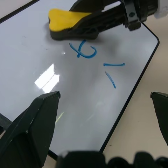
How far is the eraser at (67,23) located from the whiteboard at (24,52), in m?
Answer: My estimate is 0.062 m.
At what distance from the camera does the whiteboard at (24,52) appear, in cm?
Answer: It's roughly 16.7 cm from the lens.
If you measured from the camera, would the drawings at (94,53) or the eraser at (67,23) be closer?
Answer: Looks like the eraser.
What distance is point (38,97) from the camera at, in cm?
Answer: 8.2 cm or so.
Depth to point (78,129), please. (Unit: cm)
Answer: Close to 16.3 cm.
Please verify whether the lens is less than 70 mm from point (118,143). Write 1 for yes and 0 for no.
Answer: 0
